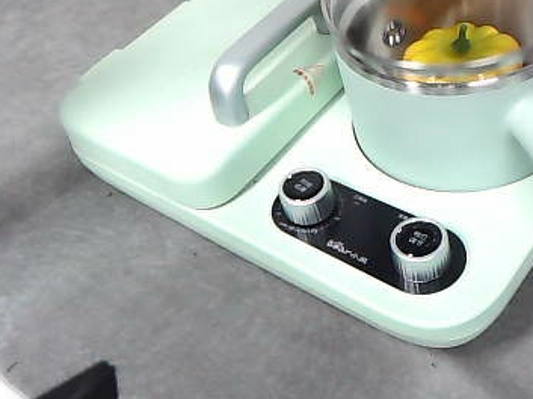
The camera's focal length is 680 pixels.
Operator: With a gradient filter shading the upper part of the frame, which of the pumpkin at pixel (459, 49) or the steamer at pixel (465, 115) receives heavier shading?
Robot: the pumpkin
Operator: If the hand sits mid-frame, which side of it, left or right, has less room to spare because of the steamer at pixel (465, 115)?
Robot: right
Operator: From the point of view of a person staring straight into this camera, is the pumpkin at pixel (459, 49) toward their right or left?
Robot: left
